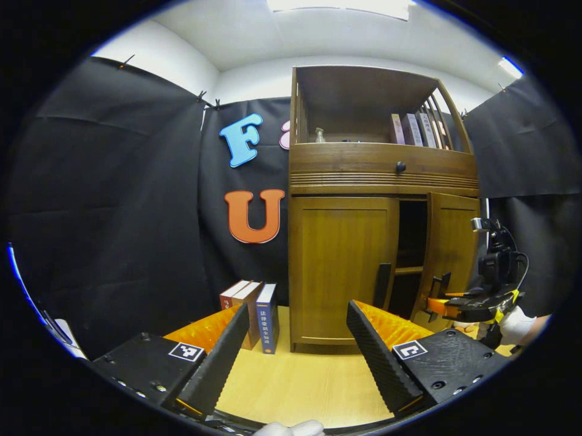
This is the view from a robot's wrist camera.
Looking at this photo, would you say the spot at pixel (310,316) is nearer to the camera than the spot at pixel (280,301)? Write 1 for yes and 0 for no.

1

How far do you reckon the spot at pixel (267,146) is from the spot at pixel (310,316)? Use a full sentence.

The straight-line distance between the spot at pixel (267,146) and the spot at pixel (310,316) is 34.8 in.

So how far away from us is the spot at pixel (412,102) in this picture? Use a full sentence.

In camera coordinates, the spot at pixel (412,102) has a depth of 22.3 in.

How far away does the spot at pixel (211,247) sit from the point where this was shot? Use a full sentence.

The distance between the camera and the spot at pixel (211,247) comes out to 37.7 in.

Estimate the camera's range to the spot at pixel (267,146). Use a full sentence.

Along the camera's viewing axis, the spot at pixel (267,146) is 36.8 in out.

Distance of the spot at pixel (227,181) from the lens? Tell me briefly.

The spot at pixel (227,181) sits 37.6 in from the camera.

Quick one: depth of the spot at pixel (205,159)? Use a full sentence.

The distance from the camera to the spot at pixel (205,159) is 36.6 in.

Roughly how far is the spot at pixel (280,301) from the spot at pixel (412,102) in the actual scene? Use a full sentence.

distance from the spot at pixel (280,301) to the spot at pixel (412,102) is roughly 49.8 in

